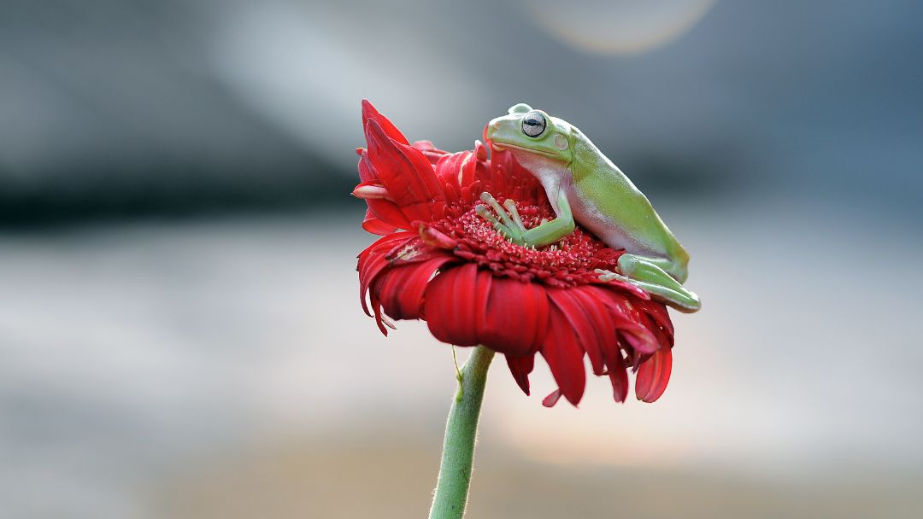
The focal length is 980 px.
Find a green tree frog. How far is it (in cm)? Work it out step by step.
Pixel: (588, 205)
Endpoints: (492, 119), (701, 304)
Span in pixels = √((701 - 492)² + (304 - 119)²) = 279 px
True span ≈ 6.6 cm
Depth = focal length × true span / span in pixels = 980 × 6.6 / 279 = 23.2 cm
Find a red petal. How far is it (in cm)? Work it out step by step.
Pixel: (564, 354)
Endpoints: (550, 290), (575, 405)
Span in pixels = √((575 - 550)² + (405 - 290)²) = 118 px
True span ≈ 2.3 cm
Depth = focal length × true span / span in pixels = 980 × 2.3 / 118 = 19.1 cm
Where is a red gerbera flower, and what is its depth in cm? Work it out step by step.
Pixel: (499, 269)
Endpoints: (361, 175), (666, 385)
Span in pixels = √((666 - 361)² + (385 - 175)²) = 370 px
True span ≈ 7.6 cm
Depth = focal length × true span / span in pixels = 980 × 7.6 / 370 = 20.1 cm
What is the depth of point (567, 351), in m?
0.191
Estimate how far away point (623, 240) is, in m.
0.233
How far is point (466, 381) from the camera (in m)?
0.209
